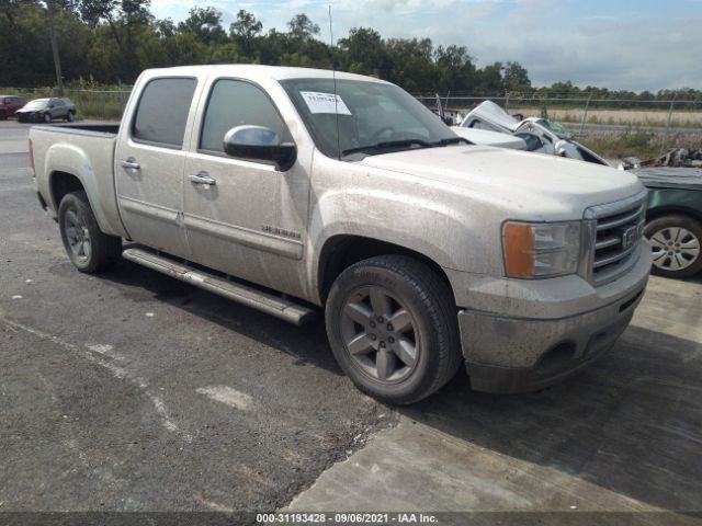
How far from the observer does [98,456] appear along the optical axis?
2.91 m

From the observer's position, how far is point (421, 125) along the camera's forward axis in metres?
4.26

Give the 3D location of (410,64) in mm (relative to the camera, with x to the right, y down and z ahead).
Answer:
(3603, -12000, 35438)

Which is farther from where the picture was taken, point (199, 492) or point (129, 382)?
point (129, 382)

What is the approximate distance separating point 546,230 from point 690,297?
3.57 meters

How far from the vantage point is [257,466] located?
112 inches

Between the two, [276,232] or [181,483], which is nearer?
[181,483]

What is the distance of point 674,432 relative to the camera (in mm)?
3232

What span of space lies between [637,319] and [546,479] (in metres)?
2.59

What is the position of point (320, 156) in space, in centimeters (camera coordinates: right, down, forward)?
(-18, -63, 345)

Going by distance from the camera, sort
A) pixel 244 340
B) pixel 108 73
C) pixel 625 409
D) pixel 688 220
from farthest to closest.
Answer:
pixel 108 73
pixel 688 220
pixel 244 340
pixel 625 409

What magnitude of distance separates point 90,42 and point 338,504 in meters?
72.6

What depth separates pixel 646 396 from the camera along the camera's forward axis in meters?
3.63

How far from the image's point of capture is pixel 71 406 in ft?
11.1

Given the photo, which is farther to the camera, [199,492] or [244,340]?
[244,340]

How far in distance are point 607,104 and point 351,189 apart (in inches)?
776

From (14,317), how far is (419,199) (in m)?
3.54

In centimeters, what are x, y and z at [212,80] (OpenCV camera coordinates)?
(-99, -130, 418)

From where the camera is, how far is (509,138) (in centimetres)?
783

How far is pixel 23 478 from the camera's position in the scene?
2752 millimetres

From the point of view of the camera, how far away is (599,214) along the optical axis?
291 cm

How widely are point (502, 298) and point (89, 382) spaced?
2.55 metres

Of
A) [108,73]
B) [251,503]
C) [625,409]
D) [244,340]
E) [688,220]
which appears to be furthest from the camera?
[108,73]
